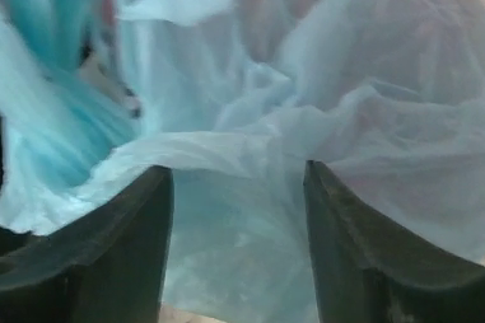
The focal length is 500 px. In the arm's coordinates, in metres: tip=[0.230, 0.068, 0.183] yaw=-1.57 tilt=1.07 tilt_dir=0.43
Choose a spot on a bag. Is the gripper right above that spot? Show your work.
Bag: pixel (224, 24)
Spot straight below the gripper: (237, 173)
Error right in the image ≈ -0.013 m
Error up in the image ≈ 0.048 m
Image right, in the arm's axes = (cos(yaw), sin(yaw)) = (cos(-1.57), sin(-1.57)) = (0.001, -1.000)
Image up, in the arm's axes = (-sin(yaw), cos(yaw)) = (1.000, 0.001)
Move = error right × image right + error up × image up = -0.013 × (0.001, -1.000) + 0.048 × (1.000, 0.001) = (0.048, 0.013) m
Goal = tip + move = (0.230, 0.068) + (0.048, 0.013) = (0.278, 0.081) m
Distance to move = √(0.048² + 0.013²) = 0.050 m
Lined up (within 0.02 m)? 0.050 ≥ 0.02, so no
